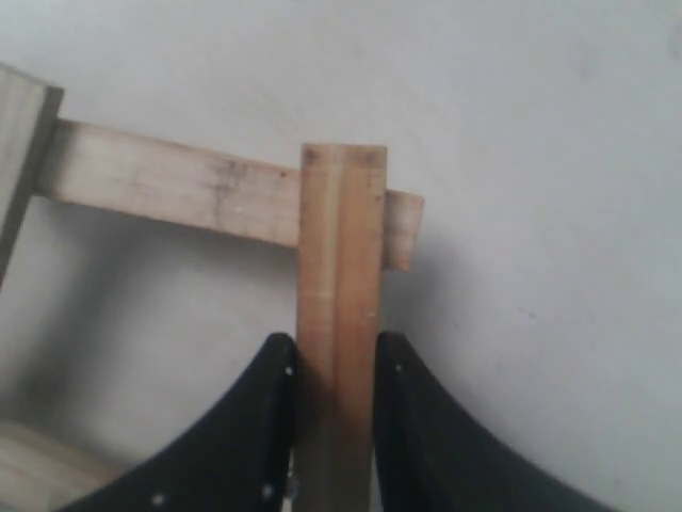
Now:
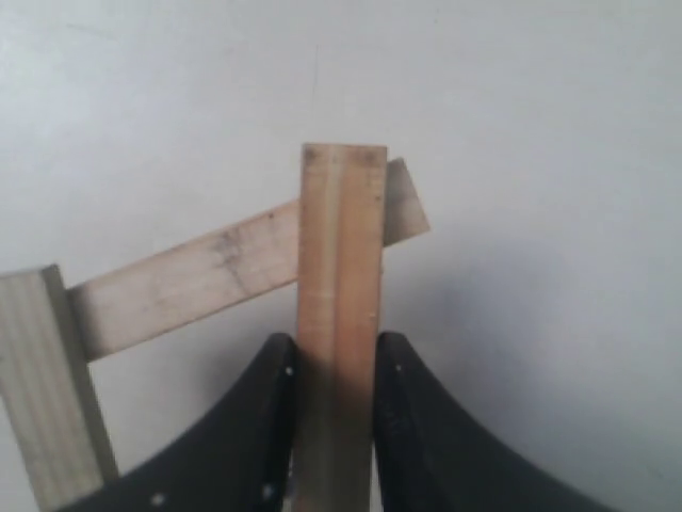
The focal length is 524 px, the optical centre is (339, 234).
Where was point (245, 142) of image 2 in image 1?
out of view
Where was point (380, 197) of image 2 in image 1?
moved
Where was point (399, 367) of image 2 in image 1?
on the gripper
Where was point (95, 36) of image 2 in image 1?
out of view
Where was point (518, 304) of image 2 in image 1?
[337, 33]
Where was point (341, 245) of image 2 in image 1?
moved
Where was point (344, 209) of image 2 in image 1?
moved
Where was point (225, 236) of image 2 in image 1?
moved
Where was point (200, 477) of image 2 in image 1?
on the gripper
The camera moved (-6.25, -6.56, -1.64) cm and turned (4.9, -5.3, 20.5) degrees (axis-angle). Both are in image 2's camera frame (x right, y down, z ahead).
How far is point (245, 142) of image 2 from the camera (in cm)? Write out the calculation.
In image 1: out of view, so can't triangulate
Depth by eye ≈ 17.8 cm
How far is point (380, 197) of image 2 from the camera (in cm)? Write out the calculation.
In image 1: it moved, so can't triangulate
Depth by eye ≈ 9.6 cm
